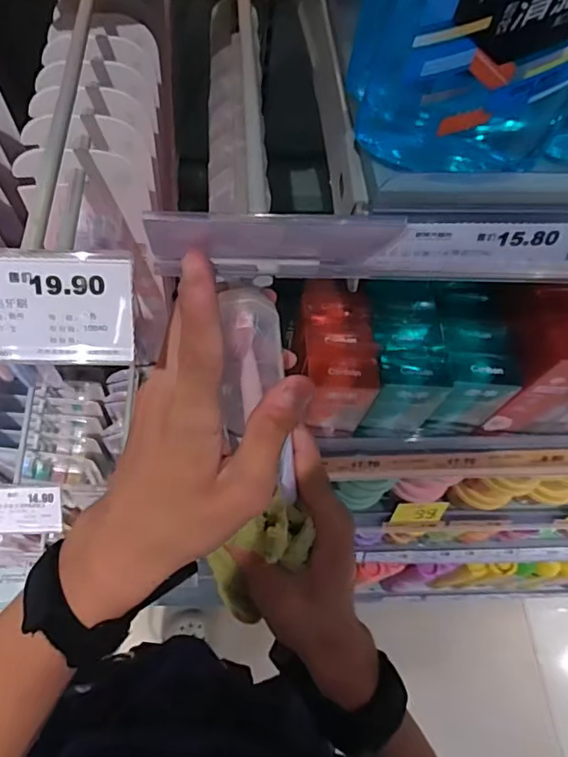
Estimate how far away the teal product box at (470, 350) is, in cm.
46.3
